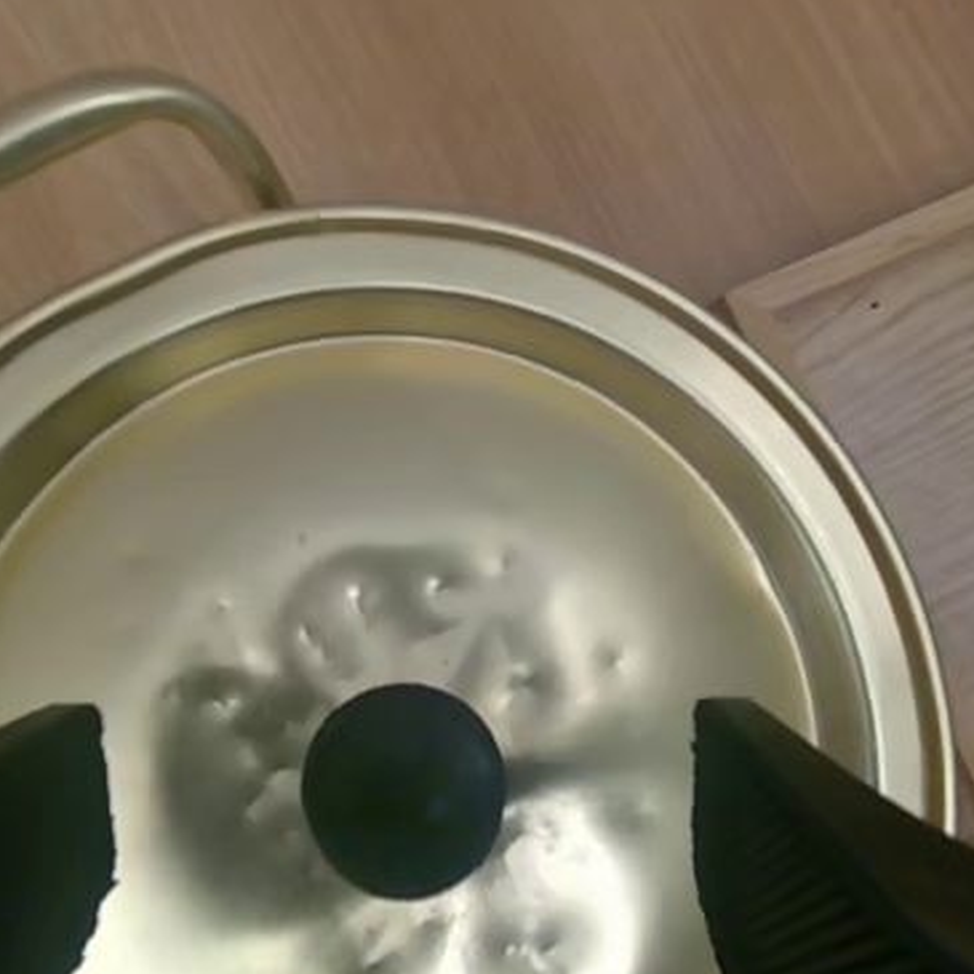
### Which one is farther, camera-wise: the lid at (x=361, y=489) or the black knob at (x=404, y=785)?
lid

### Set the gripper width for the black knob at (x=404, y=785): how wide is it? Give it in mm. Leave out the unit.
25

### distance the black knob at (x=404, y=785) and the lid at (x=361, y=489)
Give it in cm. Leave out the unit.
4.8

